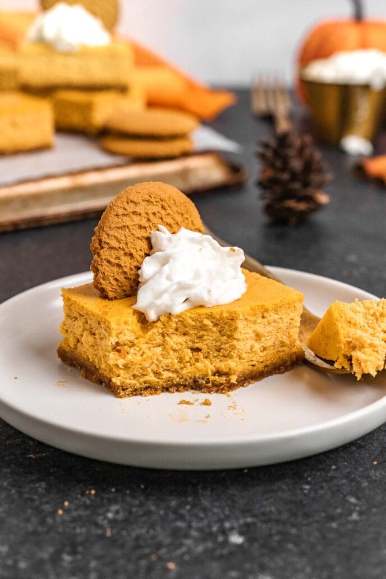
So is the graham cracker crust located at x=185, y=385 further from the camera than 20 centimetres, would you say? yes
I'd like the distance from the camera to the cheesecake slice located at x=183, y=341. (in centimetres) Reply in plain English. Roughly 36.9 centimetres.
Tell me the distance from the camera to the pine cone. (in centimetres) Reply in plain English. Maybe 56.8 centimetres.
Camera-to-spot at x=333, y=127 range? (in centimetres) Reply in plain English. Close to 71.1 centimetres.
Depth to the orange cloth napkin located at x=177, y=87, please. (in centimetres) Reply in plain English. About 75.2 centimetres.
Does the gap between the lens and the gingersnap cookie located at x=134, y=233 exceed 20 centimetres? yes
Depth of the spot at x=379, y=74 from the viewer? (in centimetres) Reply in plain English. Roughly 68.4 centimetres.
what depth is the spot at x=179, y=136 at
(in centimetres) Reply in plain English. Its depth is about 61.7 centimetres.
